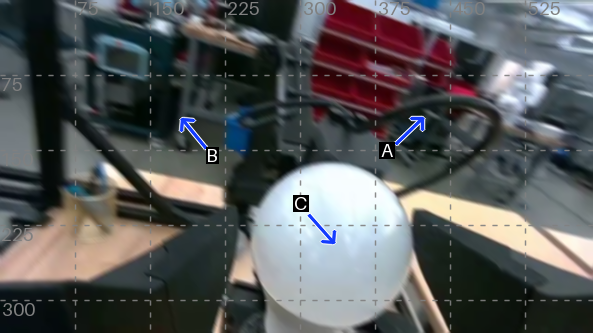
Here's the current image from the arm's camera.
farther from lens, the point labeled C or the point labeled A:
The point labeled A.
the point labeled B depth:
2.40 m.
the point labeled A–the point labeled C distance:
3.91 m.
